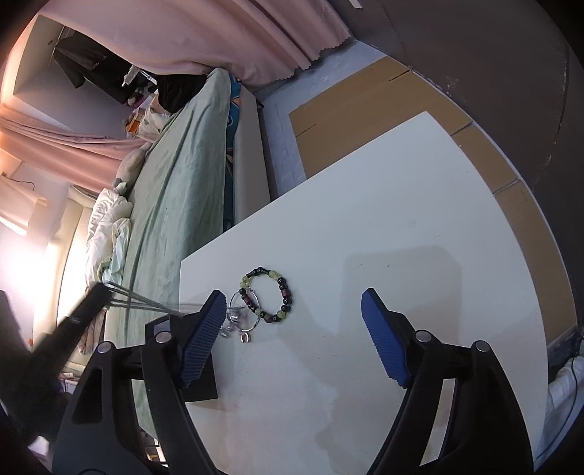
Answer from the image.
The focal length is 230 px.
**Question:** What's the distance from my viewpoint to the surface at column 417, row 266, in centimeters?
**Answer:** Somewhere near 15.2 centimeters.

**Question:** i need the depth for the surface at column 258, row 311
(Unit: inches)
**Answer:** I'd estimate 9.1 inches.

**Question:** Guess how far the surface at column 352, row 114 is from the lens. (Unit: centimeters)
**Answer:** 87.5 centimeters from the camera.

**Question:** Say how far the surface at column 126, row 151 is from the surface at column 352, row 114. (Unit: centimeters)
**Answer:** That's roughly 179.3 centimeters.

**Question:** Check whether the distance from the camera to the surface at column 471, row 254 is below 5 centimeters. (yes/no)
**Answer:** no

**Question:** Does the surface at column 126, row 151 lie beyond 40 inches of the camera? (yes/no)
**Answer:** yes

